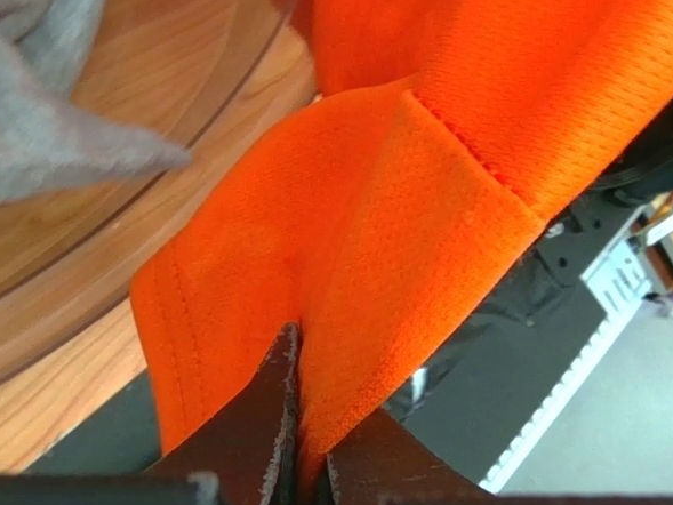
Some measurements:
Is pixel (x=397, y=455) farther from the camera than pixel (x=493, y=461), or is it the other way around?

pixel (x=493, y=461)

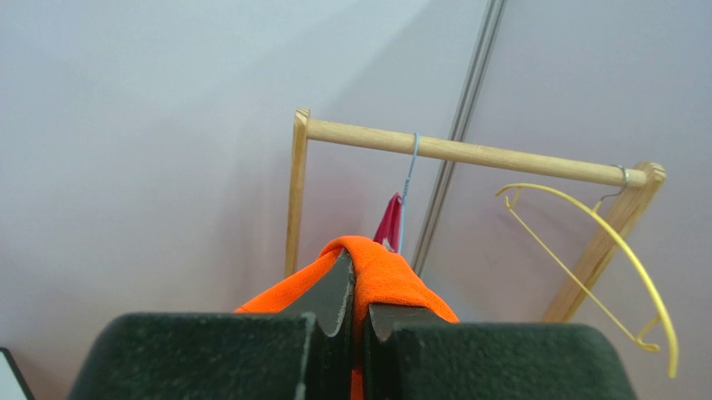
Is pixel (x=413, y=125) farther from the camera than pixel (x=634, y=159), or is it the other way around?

pixel (x=413, y=125)

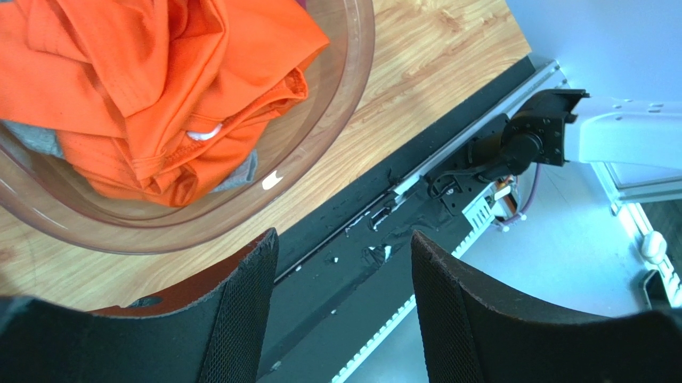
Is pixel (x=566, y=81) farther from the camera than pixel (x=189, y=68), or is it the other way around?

pixel (x=566, y=81)

